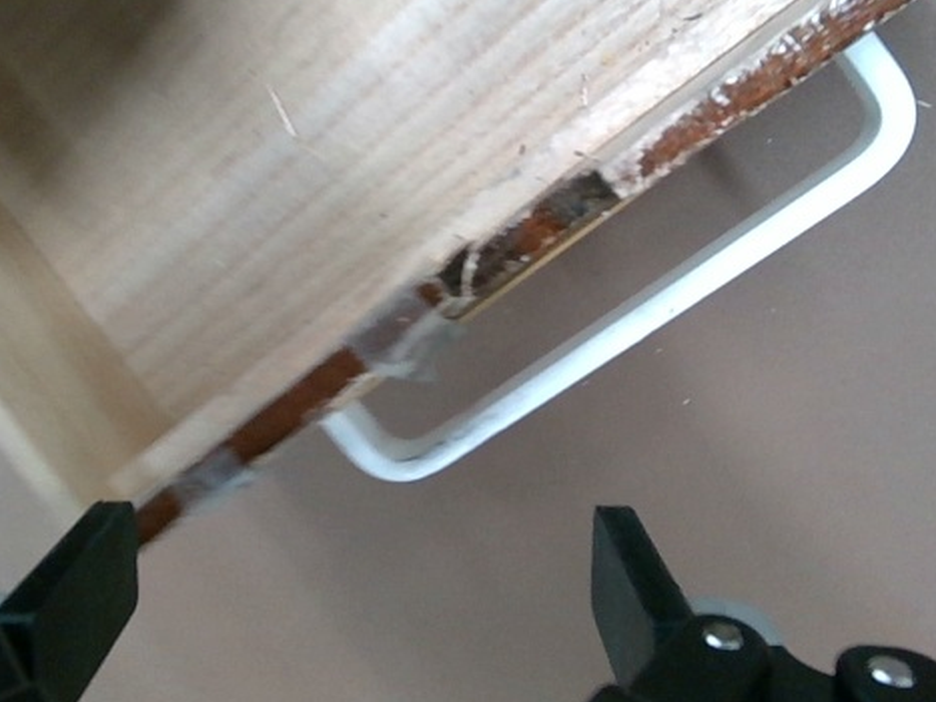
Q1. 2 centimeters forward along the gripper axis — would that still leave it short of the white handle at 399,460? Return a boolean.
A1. true

